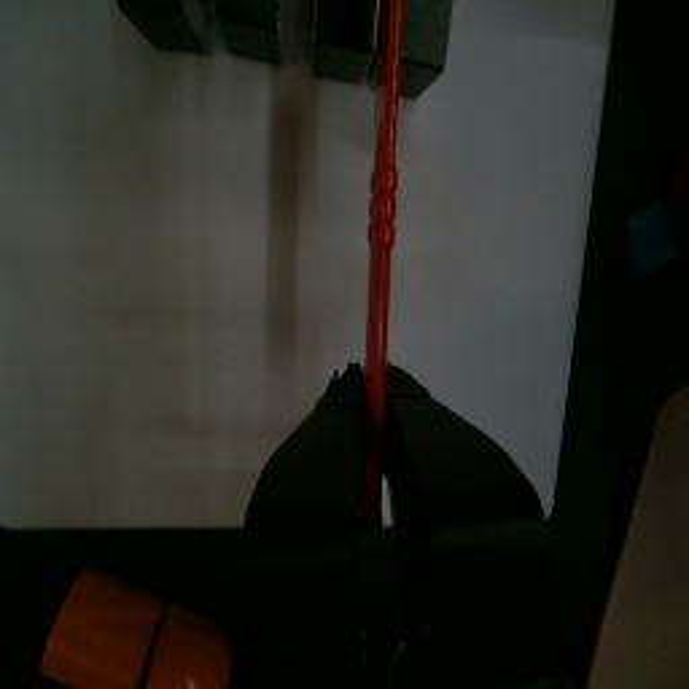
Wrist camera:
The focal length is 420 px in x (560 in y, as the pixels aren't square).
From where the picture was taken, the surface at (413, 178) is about 19 centimeters away.
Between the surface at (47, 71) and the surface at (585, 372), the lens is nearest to the surface at (47, 71).
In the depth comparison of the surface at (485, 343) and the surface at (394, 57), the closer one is the surface at (394, 57).
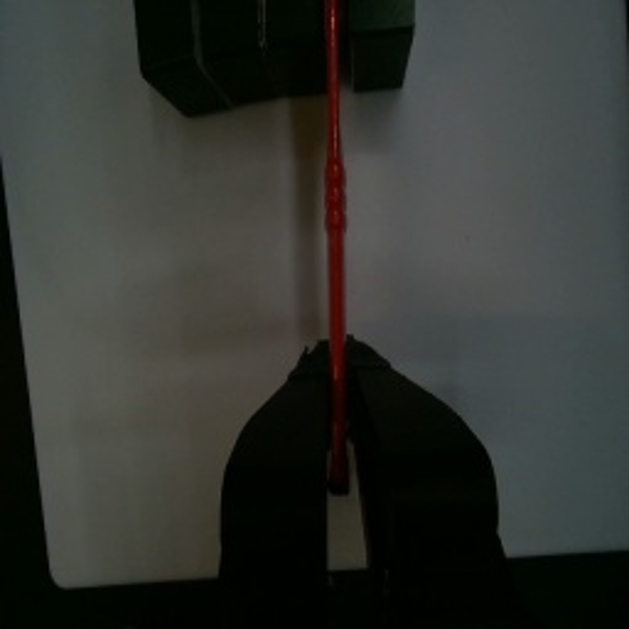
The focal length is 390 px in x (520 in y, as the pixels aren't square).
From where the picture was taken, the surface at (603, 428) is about 15 centimeters away.
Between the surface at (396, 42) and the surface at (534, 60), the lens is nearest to the surface at (396, 42).
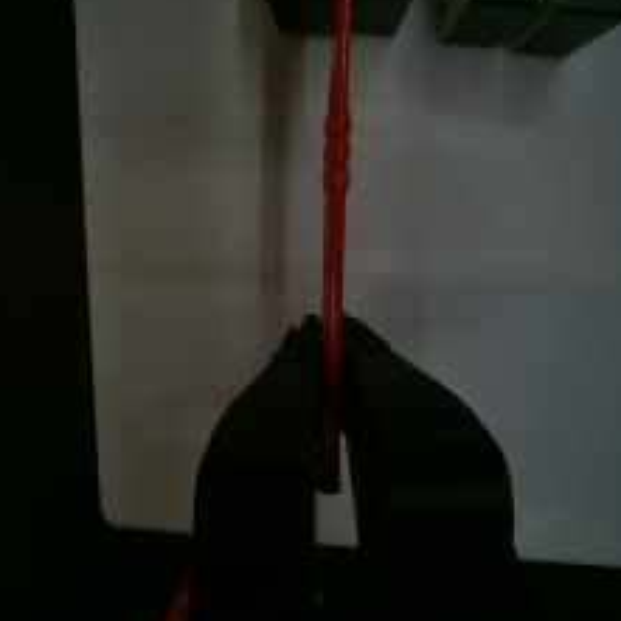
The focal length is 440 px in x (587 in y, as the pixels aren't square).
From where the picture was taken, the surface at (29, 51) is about 16 centimeters away.
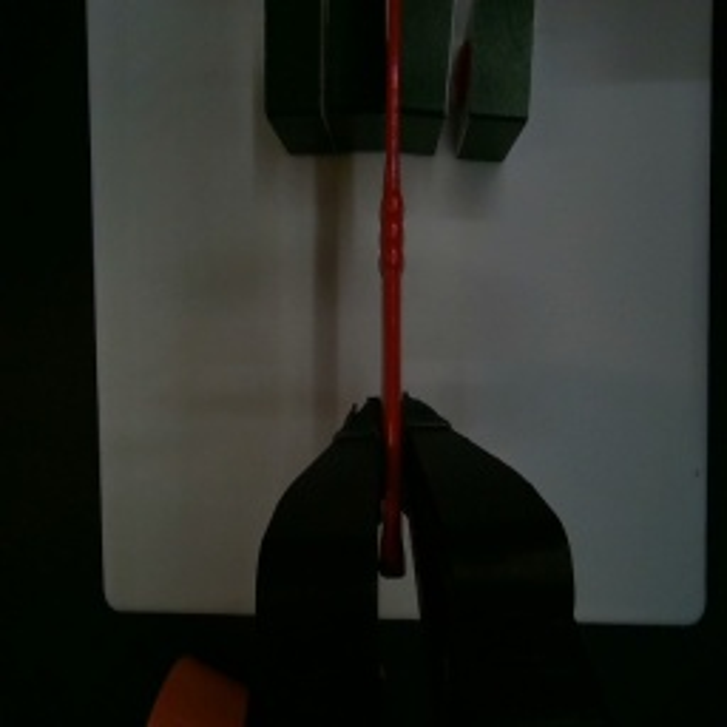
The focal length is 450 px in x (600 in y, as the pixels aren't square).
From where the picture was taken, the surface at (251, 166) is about 19 centimeters away.
